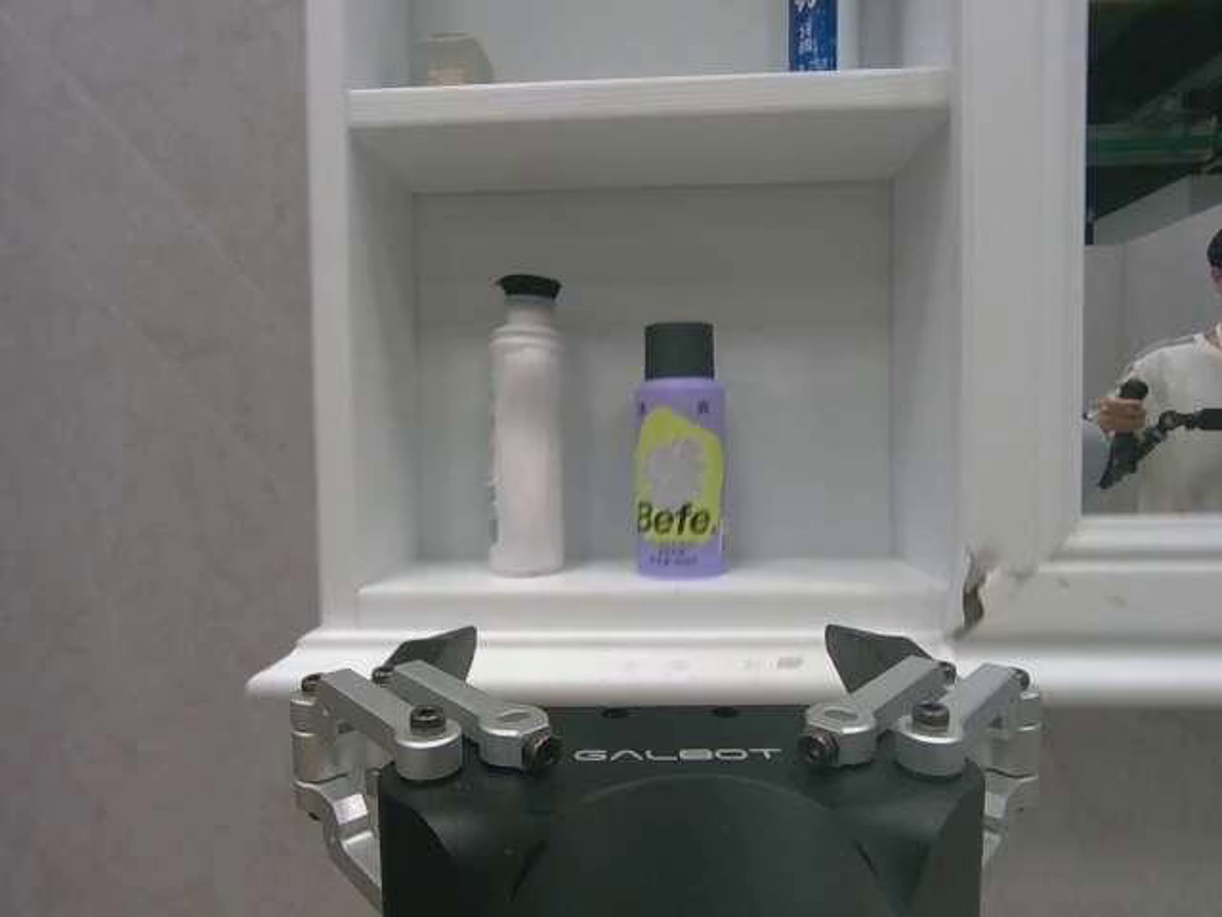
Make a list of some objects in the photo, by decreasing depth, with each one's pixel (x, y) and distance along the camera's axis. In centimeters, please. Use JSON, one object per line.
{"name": "white wall cabinet", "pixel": [884, 262], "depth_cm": 40.9}
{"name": "white bottle", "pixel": [526, 352], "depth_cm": 36.5}
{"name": "purple spray bottle", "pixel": [680, 511], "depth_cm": 35.2}
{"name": "mirror", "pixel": [1152, 319], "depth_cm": 32.6}

